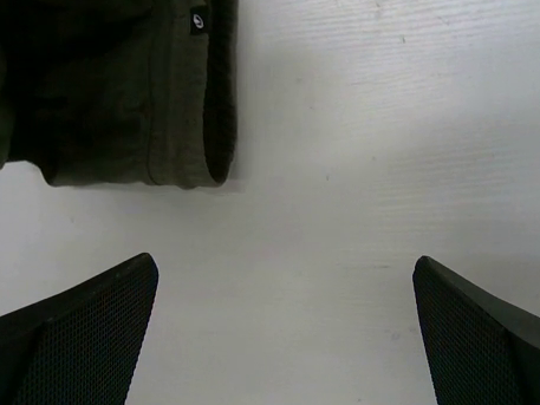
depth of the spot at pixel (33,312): 10 centimetres
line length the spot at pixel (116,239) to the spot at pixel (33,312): 35 centimetres
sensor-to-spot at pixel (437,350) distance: 12 centimetres
